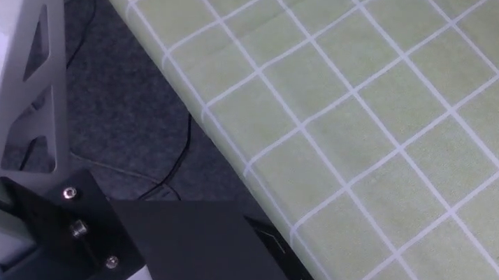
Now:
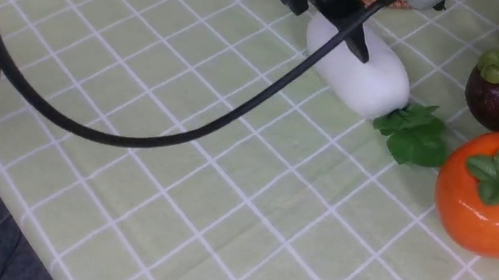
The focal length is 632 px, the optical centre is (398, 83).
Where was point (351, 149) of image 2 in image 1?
out of view
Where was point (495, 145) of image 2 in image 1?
out of view
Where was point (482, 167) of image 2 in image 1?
out of view
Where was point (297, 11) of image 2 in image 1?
out of view
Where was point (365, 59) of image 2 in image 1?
out of view
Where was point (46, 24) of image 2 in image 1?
out of view
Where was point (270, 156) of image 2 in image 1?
out of view
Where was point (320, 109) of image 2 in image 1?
out of view
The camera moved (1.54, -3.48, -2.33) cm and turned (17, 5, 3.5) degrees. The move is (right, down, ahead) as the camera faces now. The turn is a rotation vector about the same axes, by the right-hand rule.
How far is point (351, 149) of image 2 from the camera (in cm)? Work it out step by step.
In image 1: out of view, so can't triangulate
Depth ≈ 49.0 cm
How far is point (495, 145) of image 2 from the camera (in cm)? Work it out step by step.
In image 1: out of view, so can't triangulate
Depth ≈ 42.2 cm
